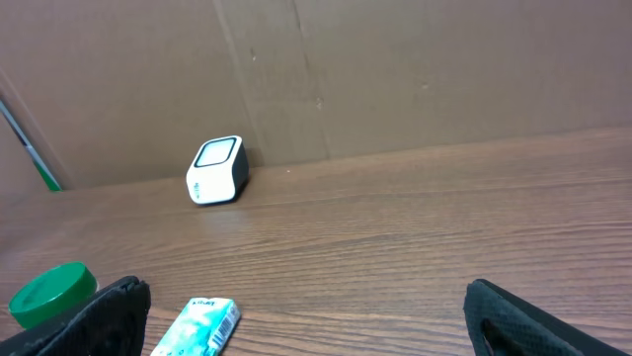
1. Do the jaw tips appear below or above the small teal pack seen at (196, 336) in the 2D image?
The jaw tips appear above the small teal pack seen at (196, 336) in the 2D image.
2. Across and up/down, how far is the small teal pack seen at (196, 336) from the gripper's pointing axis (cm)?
The gripper should go 10.8 cm left and 18.2 cm down.
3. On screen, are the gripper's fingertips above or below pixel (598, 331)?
In the photo, the gripper's fingertips are above pixel (598, 331).
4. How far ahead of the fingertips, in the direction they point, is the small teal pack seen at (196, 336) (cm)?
The small teal pack seen at (196, 336): 13.1 cm.
